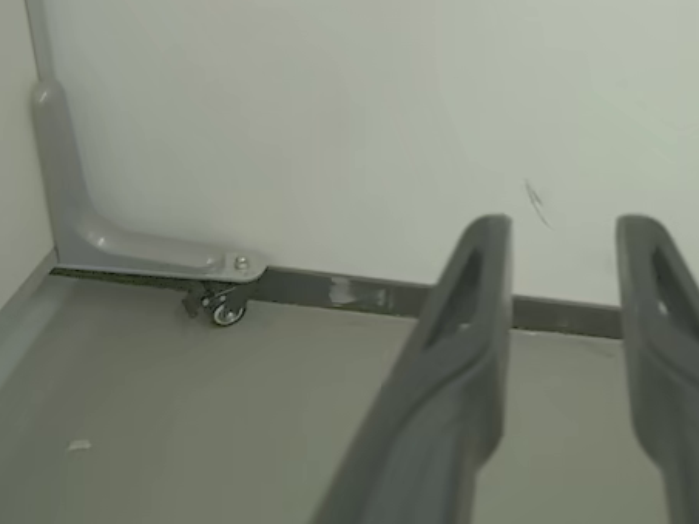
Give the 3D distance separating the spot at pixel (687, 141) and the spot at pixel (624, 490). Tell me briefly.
About 14.2 inches.
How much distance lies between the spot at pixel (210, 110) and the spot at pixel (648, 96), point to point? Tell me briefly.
It comes to 17.7 inches.
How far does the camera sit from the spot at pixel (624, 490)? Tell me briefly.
Close to 28.3 inches.
